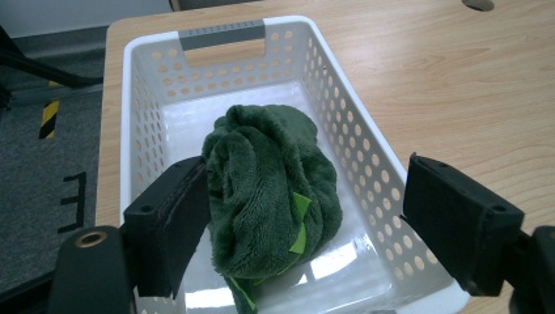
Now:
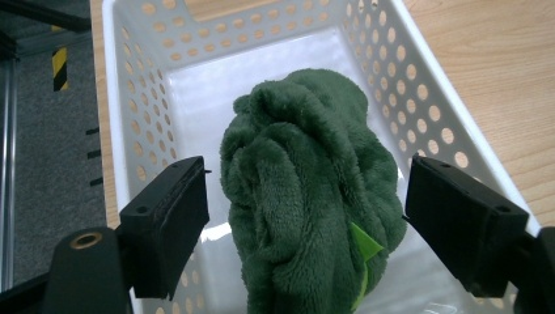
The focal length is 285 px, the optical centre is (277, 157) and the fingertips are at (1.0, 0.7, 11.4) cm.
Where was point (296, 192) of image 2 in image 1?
[252, 159]
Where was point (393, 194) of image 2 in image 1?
[332, 189]
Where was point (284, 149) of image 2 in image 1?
[247, 138]
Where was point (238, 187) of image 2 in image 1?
[213, 175]
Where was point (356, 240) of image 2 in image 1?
[295, 202]
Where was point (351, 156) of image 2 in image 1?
[294, 147]
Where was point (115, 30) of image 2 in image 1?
[132, 68]
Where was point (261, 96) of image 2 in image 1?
[234, 110]
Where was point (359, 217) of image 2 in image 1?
[299, 190]
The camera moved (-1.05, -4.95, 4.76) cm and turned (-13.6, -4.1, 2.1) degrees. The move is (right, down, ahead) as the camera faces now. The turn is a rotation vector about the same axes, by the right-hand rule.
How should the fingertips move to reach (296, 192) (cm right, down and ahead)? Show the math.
In image 1: (252, 159)
Lens distortion: small
Without the rotation = (252, 159) rotated by (13.6, 4.1, -2.1) degrees = (271, 91)
Disparity in y = 91 − 192 = -101 px
Pixels from centre = 91 − 157 = -66 px
Depth = (focal length × move down − pixels from centre × move ahead) / disparity = (285 × (-4.95) − (-66) × 4.76) / (-101) = (-1410.75 − (-314.16)) / (-101) = -1096.59 / (-101) = 10.9 cm
Right of the camera = (x − centre x) × depth / focal length = (296 − 277) × 10.9 / 285 = 0.7 cm
Down from the camera = (y − centre y) × depth / focal length = (192 − 157) × 10.9 / 285 = 1.3 cm
Offset = (right, down, depth) − fingertips = (0.7, 1.3, 10.9) − (1.0, 0.7, 11.4) = (-0.3, 0.6, -0.5) cm
Between the fingers? yes
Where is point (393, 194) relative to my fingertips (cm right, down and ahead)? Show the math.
In image 1: (332, 189)
Lens distortion: small
Without the rotation = (332, 189) rotated by (13.6, 4.1, -2.1) degrees = (354, 119)
Disparity in y = 119 − 194 = -75 px
Pixels from centre = 119 − 157 = -38 px
Depth = (focal length × move down − pixels from centre × move ahead) / disparity = (285 × (-4.95) − (-38) × 4.76) / (-75) = (-1410.75 − (-180.88)) / (-75) = -1229.87 / (-75) = 16.4 cm
Right of the camera = (x − centre x) × depth / focal length = (393 − 277) × 16.4 / 285 = 6.7 cm
Down from the camera = (y − centre y) × depth / focal length = (194 − 157) × 16.4 / 285 = 2.1 cm
Offset = (right, down, depth) − fingertips = (6.7, 2.1, 16.4) − (1.0, 0.7, 11.4) = (5.7, 1.4, 5.0) cm
Between the fingers? no
